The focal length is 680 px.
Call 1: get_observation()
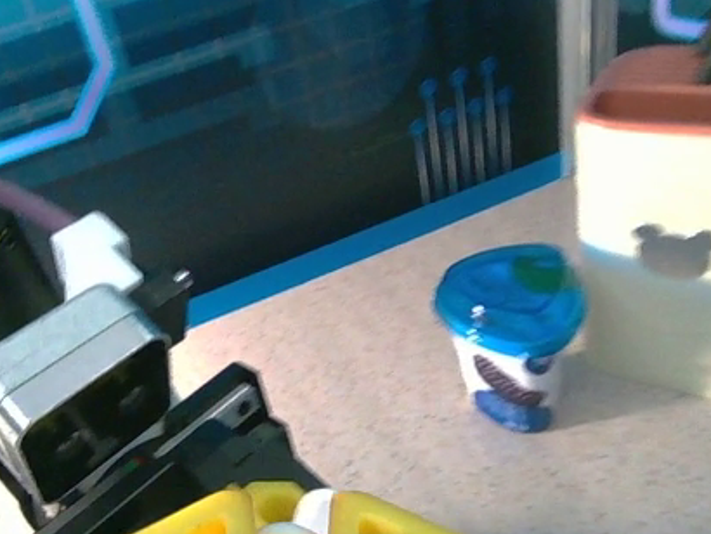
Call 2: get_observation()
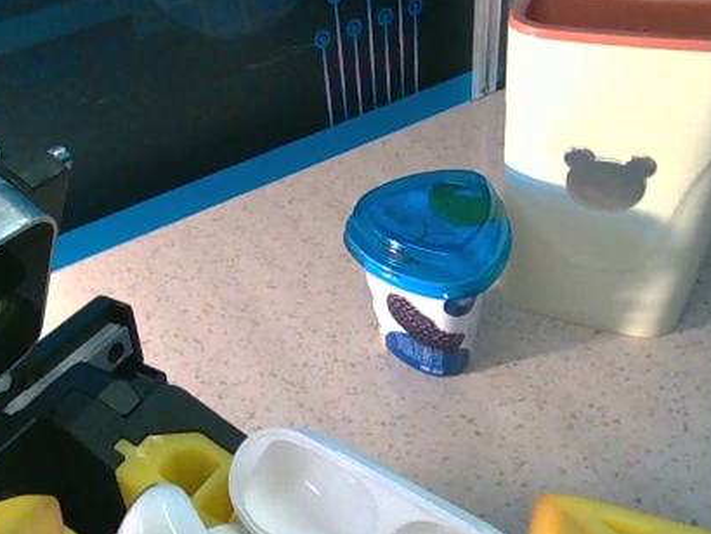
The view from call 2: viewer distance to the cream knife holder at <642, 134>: 356 mm
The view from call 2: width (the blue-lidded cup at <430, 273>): 92 mm
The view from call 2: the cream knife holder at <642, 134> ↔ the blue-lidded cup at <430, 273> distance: 132 mm
